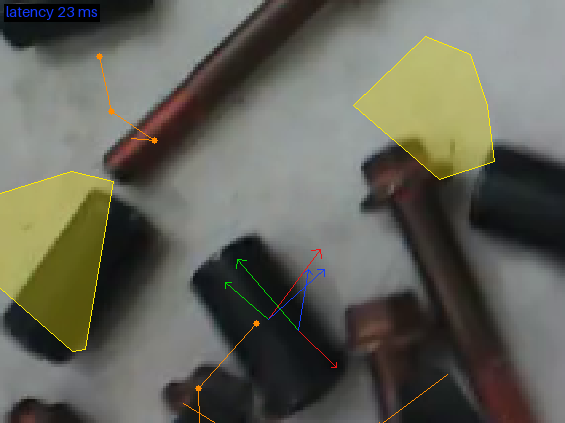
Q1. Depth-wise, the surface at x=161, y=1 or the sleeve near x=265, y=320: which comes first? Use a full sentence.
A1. From the camera's viewpoint, the closer of the surface at x=161, y=1 and the sleeve near x=265, y=320 is the sleeve near x=265, y=320.

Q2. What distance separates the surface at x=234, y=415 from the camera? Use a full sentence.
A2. The distance between the lens and the surface at x=234, y=415 is 11cm.

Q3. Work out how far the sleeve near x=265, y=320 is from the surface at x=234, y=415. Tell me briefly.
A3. Straight-line distance, the sleeve near x=265, y=320 to the surface at x=234, y=415: 10cm.

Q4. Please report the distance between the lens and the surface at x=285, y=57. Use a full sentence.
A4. The surface at x=285, y=57 sits 22cm from the camera.

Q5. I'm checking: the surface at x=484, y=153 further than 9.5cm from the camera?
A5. Yes.

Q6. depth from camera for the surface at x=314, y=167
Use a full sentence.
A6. Measured from the camera, the surface at x=314, y=167 is 22cm away.

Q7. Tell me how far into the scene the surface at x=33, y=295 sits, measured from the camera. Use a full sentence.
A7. In camera coordinates, the surface at x=33, y=295 has a depth of 22cm.

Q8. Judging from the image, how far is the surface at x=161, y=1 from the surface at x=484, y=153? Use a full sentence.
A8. Between the surface at x=161, y=1 and the surface at x=484, y=153, the distance is 9cm.

